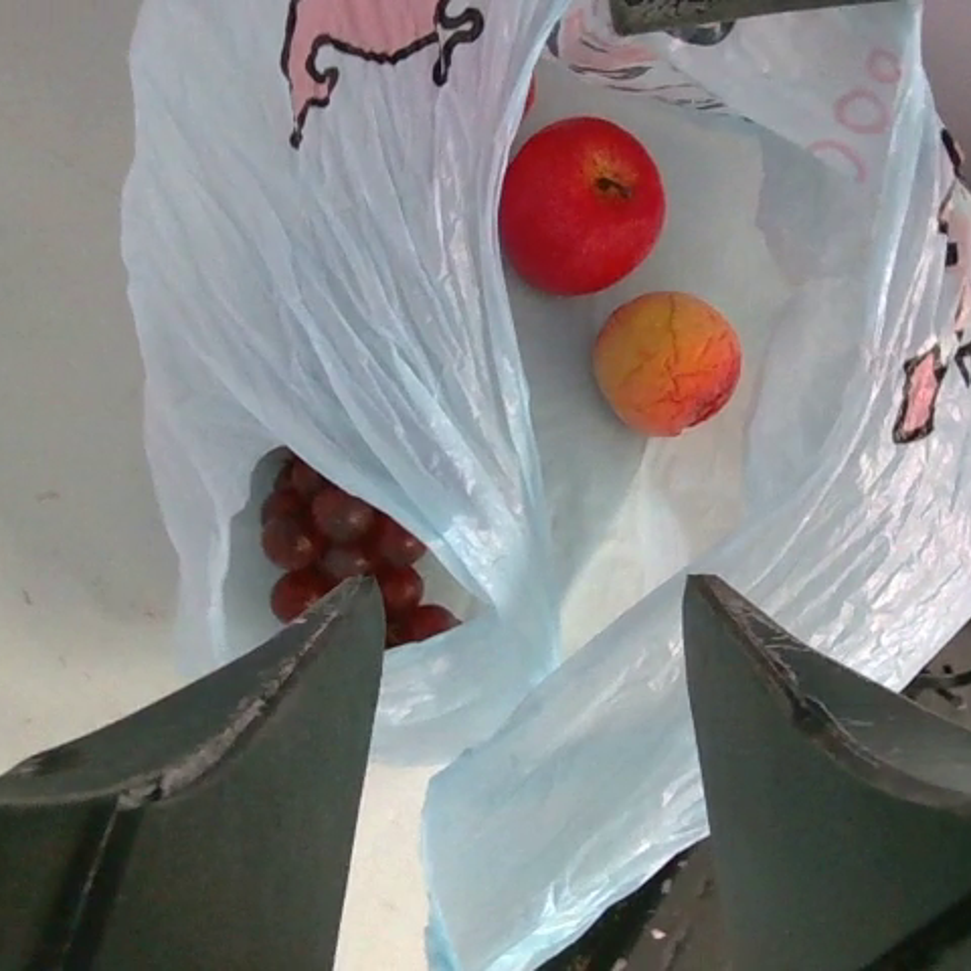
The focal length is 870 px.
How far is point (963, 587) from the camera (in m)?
0.190
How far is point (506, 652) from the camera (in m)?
0.208
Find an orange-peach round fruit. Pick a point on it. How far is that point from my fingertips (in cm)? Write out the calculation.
Where the fingertips would meet: at (530, 598), depth ~ 14.9 cm
Orange-peach round fruit: at (668, 348), depth ~ 38.0 cm
Ahead = object depth - fingertip depth = 38.0 - 14.9 = 23.1 cm
Right of the fingertips ~ 5.8 cm
Down from the fingertips ~ -7.9 cm
Distance = sqrt(ahead**2 + right**2 + down**2) = sqrt(23.1**2 + 5.8**2 + (-7.9)**2) = 25.1 cm
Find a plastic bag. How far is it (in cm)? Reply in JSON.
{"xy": [858, 551], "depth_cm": 17.6}
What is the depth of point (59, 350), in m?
0.331
